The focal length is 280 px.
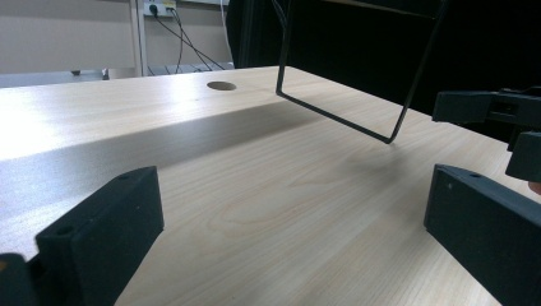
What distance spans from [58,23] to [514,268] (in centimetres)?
162.6

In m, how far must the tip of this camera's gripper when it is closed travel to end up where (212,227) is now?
0.090

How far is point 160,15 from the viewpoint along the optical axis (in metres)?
1.445

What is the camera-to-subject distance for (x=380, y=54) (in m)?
0.991

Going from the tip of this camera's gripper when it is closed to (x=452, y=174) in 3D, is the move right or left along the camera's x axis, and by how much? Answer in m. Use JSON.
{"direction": "right", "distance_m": 0.048}

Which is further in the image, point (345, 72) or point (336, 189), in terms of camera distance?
point (345, 72)

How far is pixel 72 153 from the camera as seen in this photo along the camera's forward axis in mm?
233

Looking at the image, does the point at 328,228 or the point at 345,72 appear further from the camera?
the point at 345,72

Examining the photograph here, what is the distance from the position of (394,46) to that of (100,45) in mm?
1337

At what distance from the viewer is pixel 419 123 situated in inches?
16.66

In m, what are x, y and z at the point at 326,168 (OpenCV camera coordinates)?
(0.053, 0.015, 0.265)

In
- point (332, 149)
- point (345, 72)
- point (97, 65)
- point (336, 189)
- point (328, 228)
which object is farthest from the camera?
point (97, 65)

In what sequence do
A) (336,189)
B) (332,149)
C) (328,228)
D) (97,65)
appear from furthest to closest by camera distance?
(97,65)
(332,149)
(336,189)
(328,228)

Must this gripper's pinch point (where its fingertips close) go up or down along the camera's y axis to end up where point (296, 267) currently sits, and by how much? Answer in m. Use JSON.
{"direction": "down", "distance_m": 0.058}

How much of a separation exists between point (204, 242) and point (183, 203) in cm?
4.1

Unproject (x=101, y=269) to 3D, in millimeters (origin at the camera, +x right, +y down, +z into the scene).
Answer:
(-38, 26, 61)

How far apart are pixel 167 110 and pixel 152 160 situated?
0.116 metres

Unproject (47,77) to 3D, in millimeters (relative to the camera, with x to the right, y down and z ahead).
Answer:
(-1028, -353, 1268)

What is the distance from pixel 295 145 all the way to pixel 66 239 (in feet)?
0.838

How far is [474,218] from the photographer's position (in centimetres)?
7.8

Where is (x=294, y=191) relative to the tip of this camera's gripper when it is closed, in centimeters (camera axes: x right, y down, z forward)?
(0.9, 2.4, 11.2)

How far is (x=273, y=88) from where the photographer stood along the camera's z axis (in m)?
0.482

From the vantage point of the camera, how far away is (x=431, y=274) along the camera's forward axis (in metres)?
0.170

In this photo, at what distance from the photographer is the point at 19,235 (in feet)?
0.521

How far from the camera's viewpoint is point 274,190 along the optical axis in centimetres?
22.3

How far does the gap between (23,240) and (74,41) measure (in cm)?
147.3
